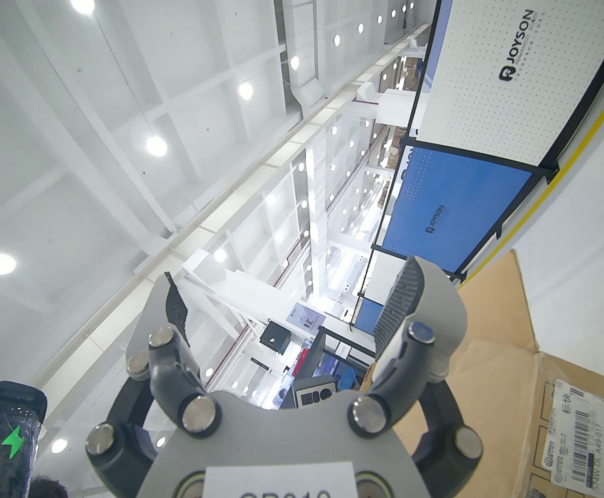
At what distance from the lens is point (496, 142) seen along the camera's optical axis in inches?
63.87

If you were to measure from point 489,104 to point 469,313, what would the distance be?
1.993m

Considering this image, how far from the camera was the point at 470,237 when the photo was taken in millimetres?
2274

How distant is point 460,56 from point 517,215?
1.389m

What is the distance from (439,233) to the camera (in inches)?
95.41

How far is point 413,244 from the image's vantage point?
2699 millimetres

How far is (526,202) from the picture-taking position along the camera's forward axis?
5.810 ft

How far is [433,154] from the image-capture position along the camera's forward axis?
6.293 feet

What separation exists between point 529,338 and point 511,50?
2.022 metres

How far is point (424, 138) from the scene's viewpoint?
1.884 m

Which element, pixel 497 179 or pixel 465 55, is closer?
pixel 465 55

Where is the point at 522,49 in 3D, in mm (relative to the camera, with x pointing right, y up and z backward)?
(1404, 1247, -1182)

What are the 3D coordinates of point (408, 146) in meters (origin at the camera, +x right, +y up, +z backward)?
(1.028, 0.935, -1.988)

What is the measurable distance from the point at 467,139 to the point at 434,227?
3.119 ft

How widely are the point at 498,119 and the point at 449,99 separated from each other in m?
0.376

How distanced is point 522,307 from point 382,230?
279.0cm

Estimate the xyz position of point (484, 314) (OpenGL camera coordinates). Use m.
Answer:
(0.239, -0.079, -0.276)

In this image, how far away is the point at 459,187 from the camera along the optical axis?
78.53 inches

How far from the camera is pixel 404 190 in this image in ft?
7.522
